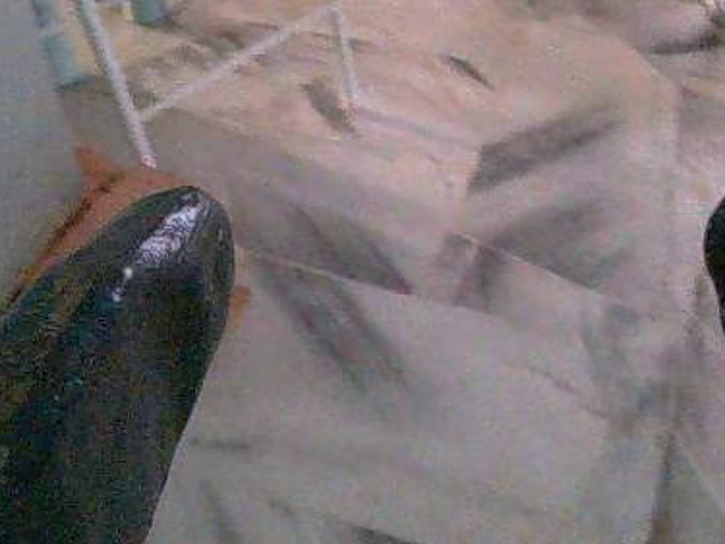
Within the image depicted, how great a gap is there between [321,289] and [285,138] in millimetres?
311

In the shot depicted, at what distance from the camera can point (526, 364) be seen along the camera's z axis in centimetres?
97.6

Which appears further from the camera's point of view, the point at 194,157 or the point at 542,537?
the point at 194,157

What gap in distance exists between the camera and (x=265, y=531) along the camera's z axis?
32.92 inches

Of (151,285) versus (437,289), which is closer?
(151,285)

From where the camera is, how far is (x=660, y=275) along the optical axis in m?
1.083

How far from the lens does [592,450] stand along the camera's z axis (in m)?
0.909

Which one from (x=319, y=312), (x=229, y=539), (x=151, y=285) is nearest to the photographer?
(x=151, y=285)

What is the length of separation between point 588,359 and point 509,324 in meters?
0.107

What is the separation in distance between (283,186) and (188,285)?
108.0 centimetres

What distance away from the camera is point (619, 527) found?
0.858 m

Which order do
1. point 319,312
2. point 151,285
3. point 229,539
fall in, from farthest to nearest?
point 319,312 → point 229,539 → point 151,285

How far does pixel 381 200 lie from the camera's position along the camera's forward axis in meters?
1.150

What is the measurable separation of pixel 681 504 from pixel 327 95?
814mm

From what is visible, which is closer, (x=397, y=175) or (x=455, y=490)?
(x=455, y=490)

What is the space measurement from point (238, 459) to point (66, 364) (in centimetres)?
84.5

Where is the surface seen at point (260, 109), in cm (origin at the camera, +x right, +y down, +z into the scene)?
(-16.8, -26.6, 127.4)

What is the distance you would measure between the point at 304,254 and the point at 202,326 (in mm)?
983

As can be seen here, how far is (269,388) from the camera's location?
3.074 ft

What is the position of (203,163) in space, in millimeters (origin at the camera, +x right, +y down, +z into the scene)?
(-238, -164, 1183)

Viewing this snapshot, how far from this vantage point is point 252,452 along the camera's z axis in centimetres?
89.0

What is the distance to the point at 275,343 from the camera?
978mm

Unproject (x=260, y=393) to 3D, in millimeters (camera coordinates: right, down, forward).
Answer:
(-118, 139, 933)
